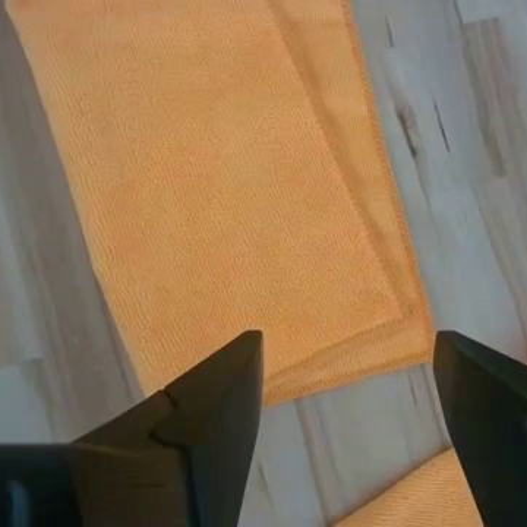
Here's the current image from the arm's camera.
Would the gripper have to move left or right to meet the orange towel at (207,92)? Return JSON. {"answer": "left"}
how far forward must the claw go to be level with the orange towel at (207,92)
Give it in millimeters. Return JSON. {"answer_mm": 166}
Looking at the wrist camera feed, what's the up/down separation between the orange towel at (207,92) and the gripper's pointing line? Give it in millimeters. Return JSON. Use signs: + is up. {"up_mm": 54}
